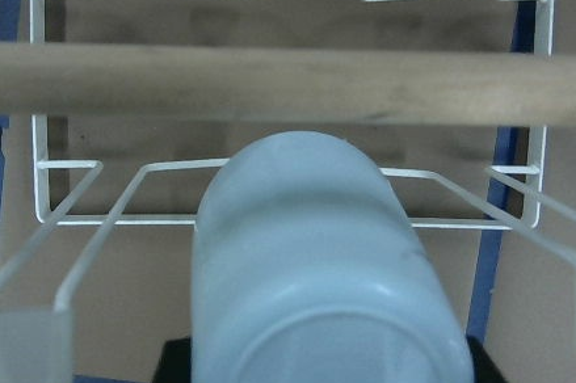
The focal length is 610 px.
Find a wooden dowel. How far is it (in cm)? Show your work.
Pixel: (154, 81)
Edges: (270, 120), (272, 50)
Size in the image = √((272 − 270)² + (120 − 50)²) = 70 px
Real size ≈ 1.3 cm
Depth = focal length × real size ÷ size in the image = 610 × 1.3 ÷ 70 = 11.3 cm
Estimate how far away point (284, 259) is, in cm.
12.3
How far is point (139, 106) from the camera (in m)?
0.109
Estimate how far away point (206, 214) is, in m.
0.166
